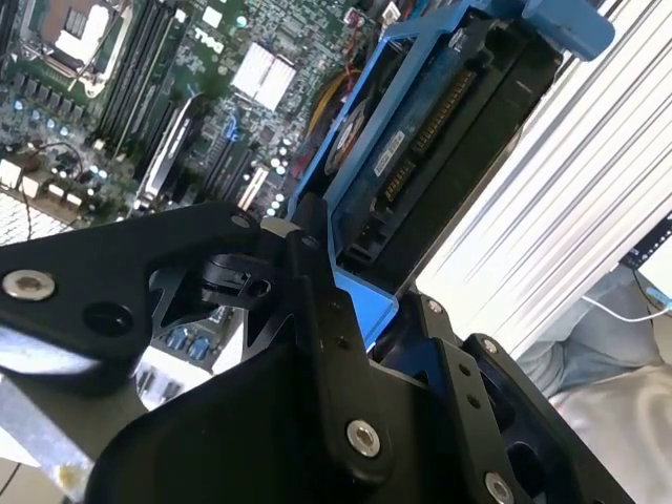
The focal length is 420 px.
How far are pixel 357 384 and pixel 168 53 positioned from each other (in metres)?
0.38

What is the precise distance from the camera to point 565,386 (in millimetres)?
794

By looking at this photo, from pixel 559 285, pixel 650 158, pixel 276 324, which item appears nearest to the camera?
pixel 276 324

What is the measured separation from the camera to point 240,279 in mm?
103

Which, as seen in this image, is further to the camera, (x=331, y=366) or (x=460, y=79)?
(x=460, y=79)

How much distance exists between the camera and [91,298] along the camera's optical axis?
0.07m

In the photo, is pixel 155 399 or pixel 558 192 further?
pixel 155 399

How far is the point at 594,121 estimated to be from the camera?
1.361ft

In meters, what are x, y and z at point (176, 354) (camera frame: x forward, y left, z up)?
(0.330, 0.126, -0.082)

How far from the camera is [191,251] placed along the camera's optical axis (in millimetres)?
91

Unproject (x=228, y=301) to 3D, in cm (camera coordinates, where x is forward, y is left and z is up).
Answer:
(10.3, 2.7, -1.3)

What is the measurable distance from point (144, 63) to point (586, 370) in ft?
2.94

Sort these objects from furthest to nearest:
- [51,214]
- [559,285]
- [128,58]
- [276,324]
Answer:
[559,285] → [51,214] → [128,58] → [276,324]

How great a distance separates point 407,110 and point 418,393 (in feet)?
0.28

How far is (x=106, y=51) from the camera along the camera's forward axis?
36.4 centimetres

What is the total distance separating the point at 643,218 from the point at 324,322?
1.706 ft

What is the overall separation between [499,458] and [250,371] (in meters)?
0.05

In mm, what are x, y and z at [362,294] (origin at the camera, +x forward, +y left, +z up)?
(124, -8, -13)

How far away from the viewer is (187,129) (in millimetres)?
327

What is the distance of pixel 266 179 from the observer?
0.41 meters

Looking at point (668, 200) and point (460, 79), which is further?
point (668, 200)

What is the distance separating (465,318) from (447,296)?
0.140 feet

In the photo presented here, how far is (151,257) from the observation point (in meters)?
0.08
